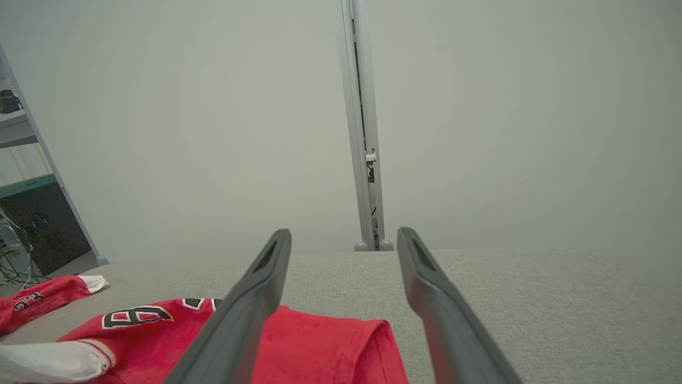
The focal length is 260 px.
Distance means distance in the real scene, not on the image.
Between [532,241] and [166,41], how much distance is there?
1044mm

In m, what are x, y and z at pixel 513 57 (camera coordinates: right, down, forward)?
(0.358, -0.325, 0.540)

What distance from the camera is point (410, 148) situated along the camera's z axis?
0.65m

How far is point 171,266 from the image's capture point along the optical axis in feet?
1.66

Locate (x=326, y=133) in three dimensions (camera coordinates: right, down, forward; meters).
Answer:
(-0.038, -0.201, 0.660)

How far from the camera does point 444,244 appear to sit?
0.72 m

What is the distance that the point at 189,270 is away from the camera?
1.563ft

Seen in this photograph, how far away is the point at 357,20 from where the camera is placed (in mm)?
569

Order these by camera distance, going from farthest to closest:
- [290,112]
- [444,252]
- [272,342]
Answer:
[290,112]
[444,252]
[272,342]

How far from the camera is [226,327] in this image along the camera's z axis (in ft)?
0.22

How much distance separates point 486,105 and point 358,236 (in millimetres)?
445

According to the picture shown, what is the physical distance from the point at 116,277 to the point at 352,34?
69.5cm

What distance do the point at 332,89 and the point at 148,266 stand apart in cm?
54.8

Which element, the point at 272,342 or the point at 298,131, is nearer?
the point at 272,342

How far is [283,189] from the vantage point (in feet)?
2.40

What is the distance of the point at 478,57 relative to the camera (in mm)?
552

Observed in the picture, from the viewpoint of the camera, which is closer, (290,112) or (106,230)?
(290,112)

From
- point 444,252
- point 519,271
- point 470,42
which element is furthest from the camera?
point 470,42

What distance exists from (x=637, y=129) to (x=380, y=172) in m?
0.56

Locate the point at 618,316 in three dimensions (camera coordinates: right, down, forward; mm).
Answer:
(284, 105, 258)

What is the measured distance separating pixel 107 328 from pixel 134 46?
0.72 metres

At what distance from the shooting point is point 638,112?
52.9 centimetres

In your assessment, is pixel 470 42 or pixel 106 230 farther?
pixel 106 230
